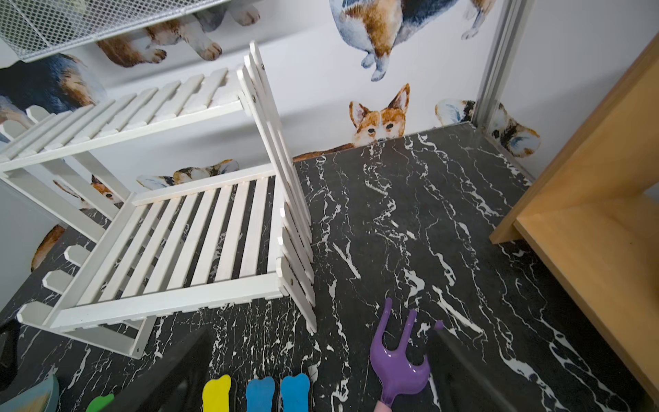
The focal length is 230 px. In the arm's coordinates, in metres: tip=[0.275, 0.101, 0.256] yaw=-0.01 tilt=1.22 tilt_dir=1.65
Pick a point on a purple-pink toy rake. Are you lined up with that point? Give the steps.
Purple-pink toy rake: pixel (403, 378)
Going straight down, the gripper lands at: (367, 405)
Error right in the picture ≈ 0.046 m
Error up in the picture ≈ 0.022 m
Picture right, in the arm's axes = (cos(yaw), sin(yaw)) = (cos(-0.01), sin(-0.01)) = (1.000, -0.010)
Picture up, in the arm's axes = (-sin(yaw), cos(yaw)) = (0.010, 1.000)
Move = error right × picture right + error up × picture up = 0.046 × (1.000, -0.010) + 0.022 × (0.010, 1.000) = (0.046, 0.022) m
New position = tip + move = (0.275, 0.101) + (0.046, 0.022) = (0.321, 0.123) m
Length of the move = √(0.046² + 0.022²) = 0.051 m
Lined up (within 0.02 m)? 0.051 ≥ 0.02, so no
